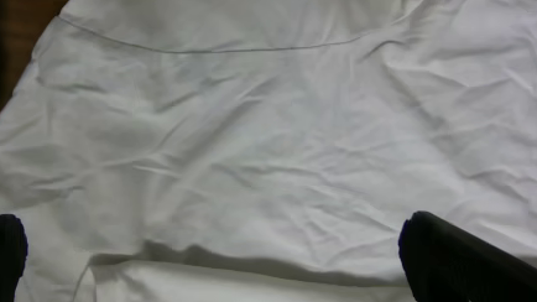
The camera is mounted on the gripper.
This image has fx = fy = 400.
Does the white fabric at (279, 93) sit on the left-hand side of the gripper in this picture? No.
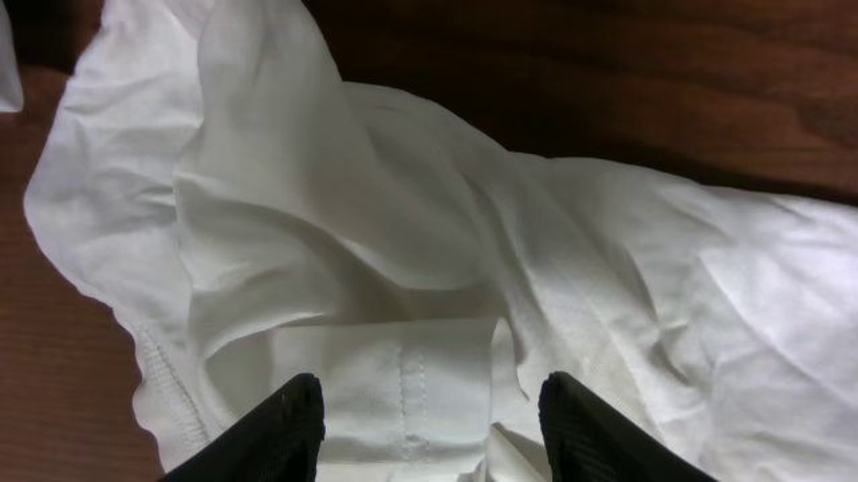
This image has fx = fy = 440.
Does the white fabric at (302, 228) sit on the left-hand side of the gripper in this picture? Yes.
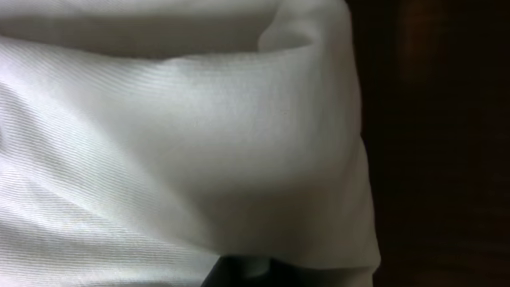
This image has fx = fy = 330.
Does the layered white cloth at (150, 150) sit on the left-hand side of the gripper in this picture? Yes.
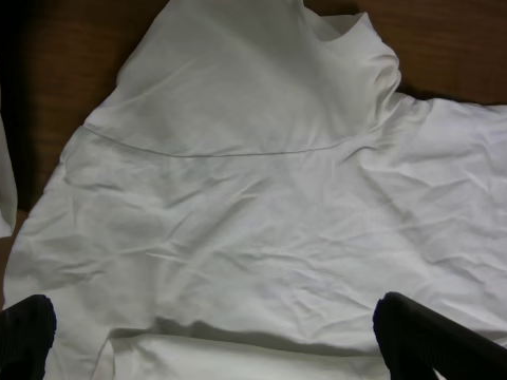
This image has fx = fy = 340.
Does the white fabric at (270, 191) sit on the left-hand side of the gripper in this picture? No.
